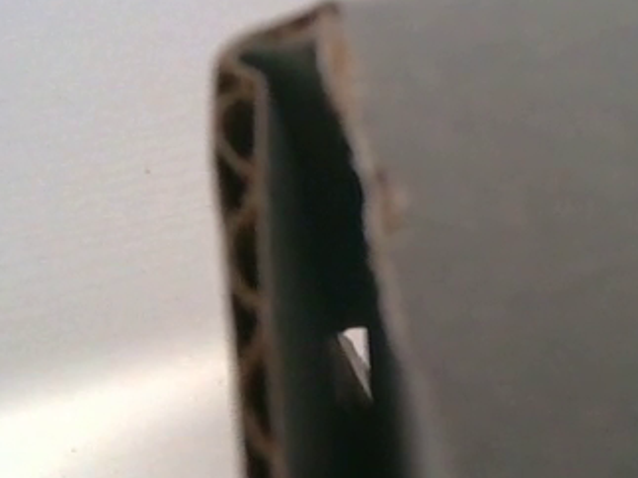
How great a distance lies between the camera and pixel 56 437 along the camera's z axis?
6.88 inches

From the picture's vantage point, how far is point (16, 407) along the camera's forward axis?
0.573ft

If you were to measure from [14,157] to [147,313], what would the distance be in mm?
45

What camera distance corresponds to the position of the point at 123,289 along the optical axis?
0.186 m

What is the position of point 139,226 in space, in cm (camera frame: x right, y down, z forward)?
(-4.2, -0.3, 19.1)

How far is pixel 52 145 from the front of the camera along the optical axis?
0.625ft

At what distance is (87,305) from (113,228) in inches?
0.75

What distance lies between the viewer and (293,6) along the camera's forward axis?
21.4 centimetres

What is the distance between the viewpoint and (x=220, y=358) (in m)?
0.187

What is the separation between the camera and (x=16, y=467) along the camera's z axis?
17.1 cm

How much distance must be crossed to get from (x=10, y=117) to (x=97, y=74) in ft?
0.073

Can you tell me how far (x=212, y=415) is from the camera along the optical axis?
0.184 meters

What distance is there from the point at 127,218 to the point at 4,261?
0.092 ft

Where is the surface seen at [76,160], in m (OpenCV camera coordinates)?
(-0.055, -0.017, 0.191)

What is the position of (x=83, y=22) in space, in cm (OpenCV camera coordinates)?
(-5.5, -5.1, 19.9)

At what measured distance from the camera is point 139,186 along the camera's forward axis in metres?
0.193
